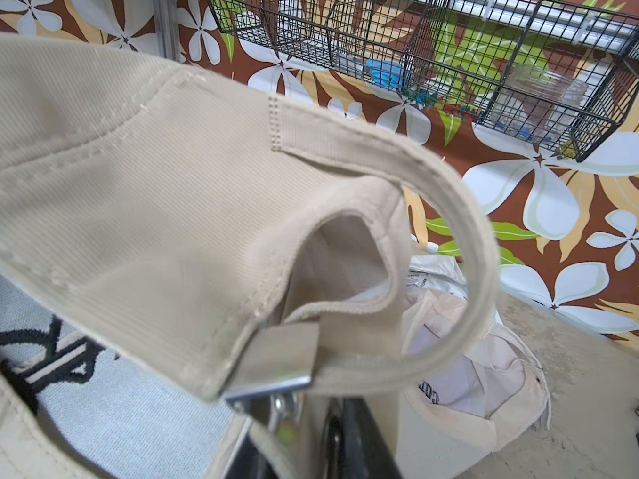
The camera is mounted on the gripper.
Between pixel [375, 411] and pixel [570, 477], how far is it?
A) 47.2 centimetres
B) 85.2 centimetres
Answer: A
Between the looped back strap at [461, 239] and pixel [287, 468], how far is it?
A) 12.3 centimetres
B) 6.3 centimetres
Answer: B
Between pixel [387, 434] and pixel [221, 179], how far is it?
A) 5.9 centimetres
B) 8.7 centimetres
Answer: B
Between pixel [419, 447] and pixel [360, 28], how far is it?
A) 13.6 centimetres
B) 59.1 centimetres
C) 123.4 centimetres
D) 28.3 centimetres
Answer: B
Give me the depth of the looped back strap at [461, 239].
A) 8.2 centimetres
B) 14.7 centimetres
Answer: A
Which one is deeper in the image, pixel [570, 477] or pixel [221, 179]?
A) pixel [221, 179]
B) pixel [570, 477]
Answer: B
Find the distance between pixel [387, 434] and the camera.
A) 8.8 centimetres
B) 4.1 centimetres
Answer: A
